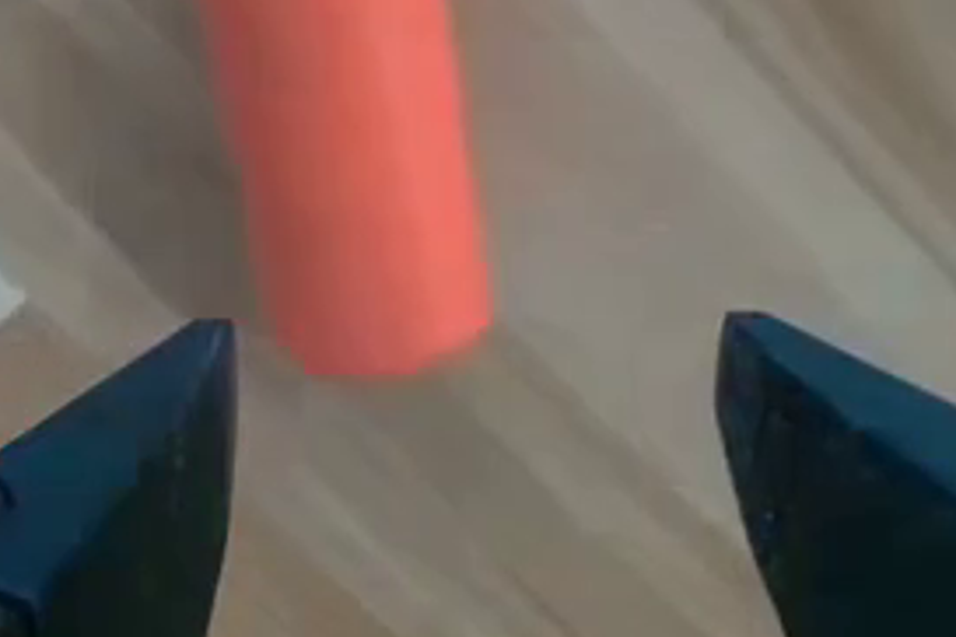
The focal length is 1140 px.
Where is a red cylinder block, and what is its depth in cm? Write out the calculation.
Location: (334, 113)
Edges: (229, 142), (463, 98)
Size in pixels = √((463 − 229)² + (142 − 98)²) = 238 px
Actual size ≈ 3.0 cm
Depth = focal length × actual size / size in pixels = 1140 × 3.0 / 238 = 14.4 cm
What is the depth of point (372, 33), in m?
0.13
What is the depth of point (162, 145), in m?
0.16
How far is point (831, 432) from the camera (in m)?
0.08
